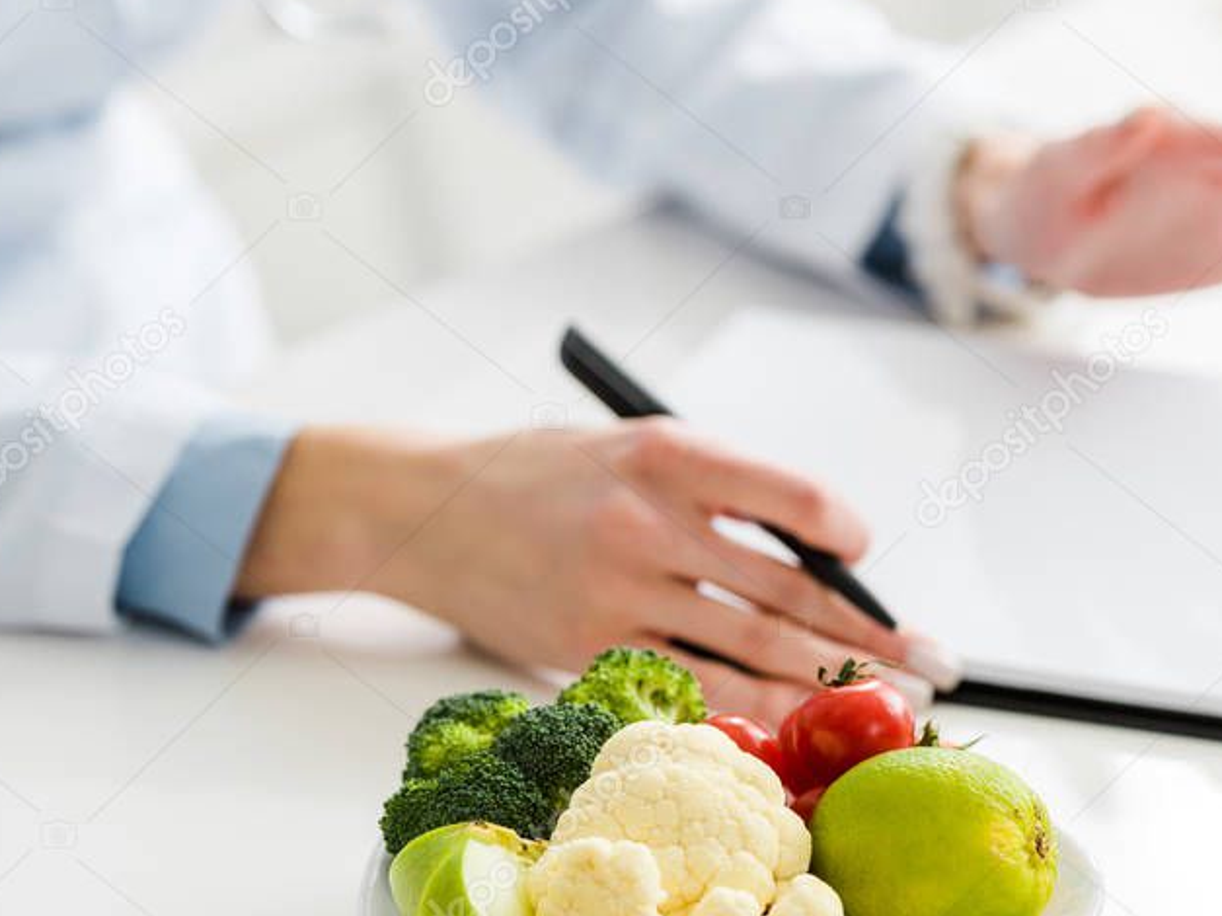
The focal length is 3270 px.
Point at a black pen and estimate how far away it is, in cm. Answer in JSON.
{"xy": [646, 404], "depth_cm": 96.8}
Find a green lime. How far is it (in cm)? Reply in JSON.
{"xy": [934, 854], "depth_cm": 74.6}
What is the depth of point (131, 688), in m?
0.943
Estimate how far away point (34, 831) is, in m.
0.869
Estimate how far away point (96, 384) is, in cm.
98.9
